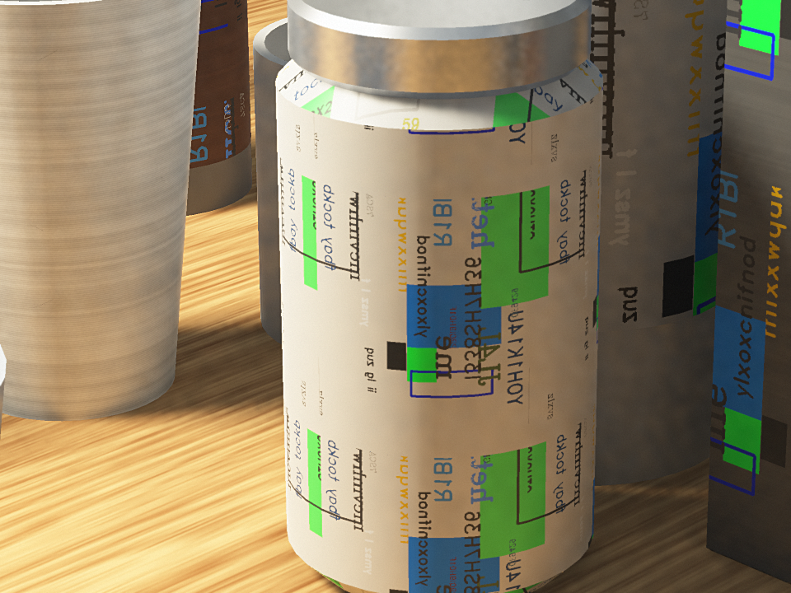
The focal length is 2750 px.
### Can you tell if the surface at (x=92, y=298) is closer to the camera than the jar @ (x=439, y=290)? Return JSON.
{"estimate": false}

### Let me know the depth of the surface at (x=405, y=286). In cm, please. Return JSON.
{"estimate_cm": 56.7}

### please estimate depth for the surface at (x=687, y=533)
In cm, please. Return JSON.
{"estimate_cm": 63.5}

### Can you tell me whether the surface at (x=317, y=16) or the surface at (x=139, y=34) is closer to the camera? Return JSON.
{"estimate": "surface at (x=317, y=16)"}

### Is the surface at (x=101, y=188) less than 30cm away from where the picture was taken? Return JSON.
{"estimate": false}

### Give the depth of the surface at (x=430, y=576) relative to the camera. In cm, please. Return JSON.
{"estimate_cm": 59.1}

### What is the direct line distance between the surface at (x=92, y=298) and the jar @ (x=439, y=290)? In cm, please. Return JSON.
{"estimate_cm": 14.2}

